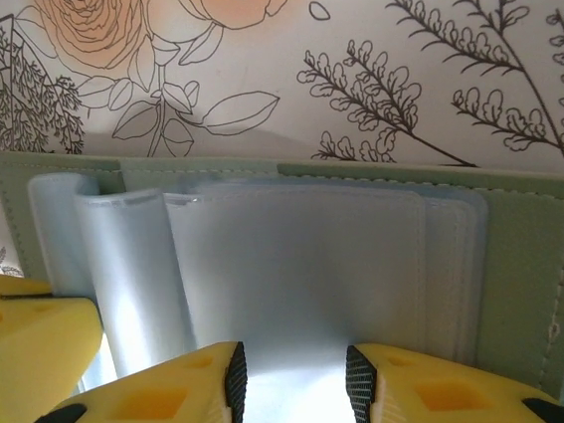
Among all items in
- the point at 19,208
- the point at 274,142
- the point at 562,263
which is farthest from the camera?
the point at 19,208

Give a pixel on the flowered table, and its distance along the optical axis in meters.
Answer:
[424,61], 0.068 meters

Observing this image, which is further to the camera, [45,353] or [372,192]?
[45,353]

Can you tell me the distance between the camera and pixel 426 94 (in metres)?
0.070

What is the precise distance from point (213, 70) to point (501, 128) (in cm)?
6.0

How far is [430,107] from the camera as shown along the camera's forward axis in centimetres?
7.0

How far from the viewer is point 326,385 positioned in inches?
3.68

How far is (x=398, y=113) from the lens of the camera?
0.073 metres

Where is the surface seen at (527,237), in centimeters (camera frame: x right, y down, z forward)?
(4.4, 0.5, 6.7)

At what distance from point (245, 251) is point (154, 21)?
5.6 centimetres

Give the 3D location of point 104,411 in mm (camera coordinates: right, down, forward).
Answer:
(-28, 32, 63)

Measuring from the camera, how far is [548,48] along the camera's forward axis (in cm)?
6.0

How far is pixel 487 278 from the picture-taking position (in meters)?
0.071

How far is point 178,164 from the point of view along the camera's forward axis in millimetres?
96

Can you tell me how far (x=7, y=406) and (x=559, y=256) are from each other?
0.377ft

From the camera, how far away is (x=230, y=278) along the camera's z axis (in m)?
0.091

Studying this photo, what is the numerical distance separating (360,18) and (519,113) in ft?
0.107

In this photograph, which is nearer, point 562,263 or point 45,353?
point 562,263
